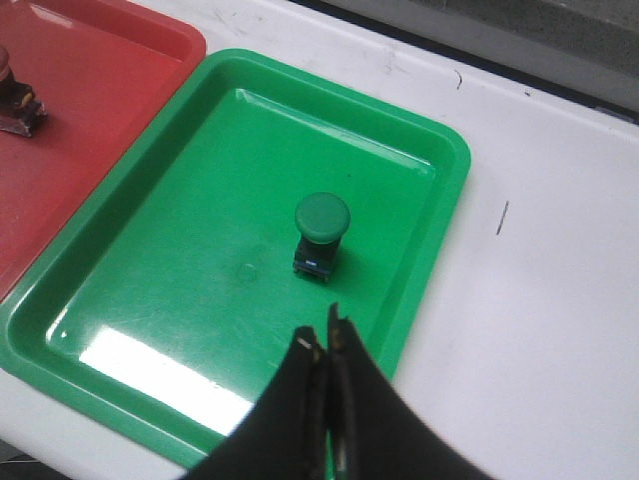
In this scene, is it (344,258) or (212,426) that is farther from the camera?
(344,258)

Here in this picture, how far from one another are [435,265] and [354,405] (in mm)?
339

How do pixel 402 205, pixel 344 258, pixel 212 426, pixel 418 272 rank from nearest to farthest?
pixel 212 426
pixel 418 272
pixel 344 258
pixel 402 205

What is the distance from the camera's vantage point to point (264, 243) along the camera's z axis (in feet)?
1.314

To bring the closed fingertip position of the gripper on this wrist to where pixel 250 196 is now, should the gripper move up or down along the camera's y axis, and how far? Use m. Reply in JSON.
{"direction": "up", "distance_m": 0.059}

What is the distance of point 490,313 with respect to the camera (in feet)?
1.274

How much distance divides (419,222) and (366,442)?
359 millimetres

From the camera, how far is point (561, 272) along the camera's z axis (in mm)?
412

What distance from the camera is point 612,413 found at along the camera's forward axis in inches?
14.08

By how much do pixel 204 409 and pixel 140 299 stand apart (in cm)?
9.5

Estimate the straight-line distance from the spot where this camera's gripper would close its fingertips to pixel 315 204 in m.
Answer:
0.223

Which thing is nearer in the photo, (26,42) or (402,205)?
(402,205)

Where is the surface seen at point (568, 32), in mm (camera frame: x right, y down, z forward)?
(226, -176, 446)

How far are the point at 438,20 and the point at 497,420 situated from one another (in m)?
0.379

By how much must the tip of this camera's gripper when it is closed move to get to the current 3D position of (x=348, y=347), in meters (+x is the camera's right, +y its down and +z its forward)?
(0.003, -0.008, -0.019)

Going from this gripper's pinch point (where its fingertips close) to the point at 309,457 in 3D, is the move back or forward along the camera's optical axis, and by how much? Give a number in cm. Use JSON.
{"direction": "back", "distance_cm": 5.1}

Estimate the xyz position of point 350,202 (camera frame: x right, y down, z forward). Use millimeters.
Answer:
(30, -23, 426)

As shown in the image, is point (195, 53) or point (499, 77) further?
point (499, 77)

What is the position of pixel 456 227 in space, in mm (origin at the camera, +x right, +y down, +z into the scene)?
(121, -1, 424)

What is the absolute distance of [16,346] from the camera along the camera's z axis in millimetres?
325

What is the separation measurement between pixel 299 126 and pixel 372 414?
16.06 inches

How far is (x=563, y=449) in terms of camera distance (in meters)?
0.343

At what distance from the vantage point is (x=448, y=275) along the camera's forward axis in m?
0.401

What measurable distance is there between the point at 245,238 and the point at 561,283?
26.2 cm

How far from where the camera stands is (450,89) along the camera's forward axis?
0.505m

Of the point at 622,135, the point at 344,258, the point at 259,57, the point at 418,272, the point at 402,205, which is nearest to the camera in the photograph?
the point at 418,272

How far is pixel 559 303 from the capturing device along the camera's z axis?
1.304 feet
